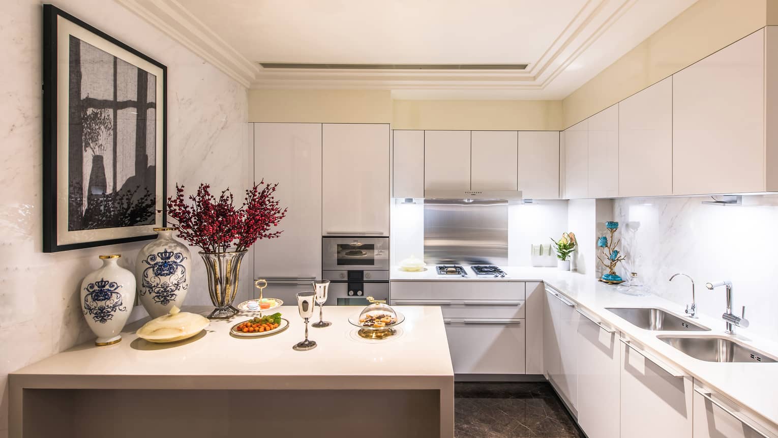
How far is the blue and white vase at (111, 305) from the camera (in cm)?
147.0
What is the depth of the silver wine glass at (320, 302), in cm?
164.0
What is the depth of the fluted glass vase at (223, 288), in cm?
182.4
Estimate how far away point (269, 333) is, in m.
1.61
